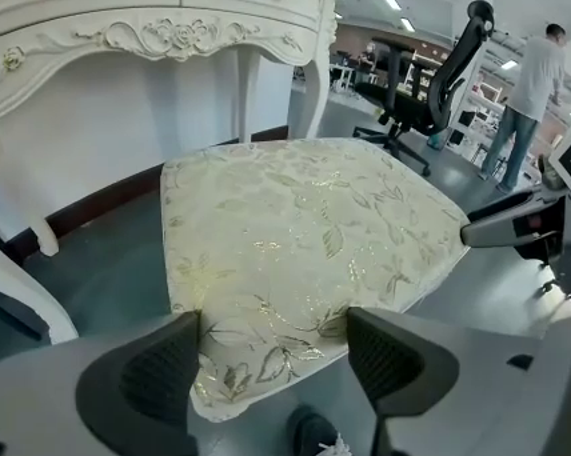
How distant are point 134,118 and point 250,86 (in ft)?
1.555

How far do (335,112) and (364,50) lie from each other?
13.635 ft

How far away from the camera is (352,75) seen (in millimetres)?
4488

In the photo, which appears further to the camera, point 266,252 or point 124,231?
point 124,231

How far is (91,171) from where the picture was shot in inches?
19.70

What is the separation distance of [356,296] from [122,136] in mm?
821

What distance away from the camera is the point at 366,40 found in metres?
3.885

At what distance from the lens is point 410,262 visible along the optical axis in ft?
0.410

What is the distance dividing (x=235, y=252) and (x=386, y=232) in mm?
102

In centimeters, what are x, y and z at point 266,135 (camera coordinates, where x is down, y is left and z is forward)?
(-55.6, 11.1, 112.6)

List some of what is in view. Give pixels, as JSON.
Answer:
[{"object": "dressing table", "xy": [43, 11]}]

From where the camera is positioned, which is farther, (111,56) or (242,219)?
(111,56)

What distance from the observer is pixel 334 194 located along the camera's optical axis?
14.4 centimetres

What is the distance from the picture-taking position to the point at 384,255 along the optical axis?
12.4cm

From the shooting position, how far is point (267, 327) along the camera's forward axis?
96mm

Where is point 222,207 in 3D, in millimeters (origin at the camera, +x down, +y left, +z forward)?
(-13, 39, 118)

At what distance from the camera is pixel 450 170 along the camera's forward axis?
1526mm

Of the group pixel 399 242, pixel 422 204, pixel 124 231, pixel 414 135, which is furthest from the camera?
pixel 414 135
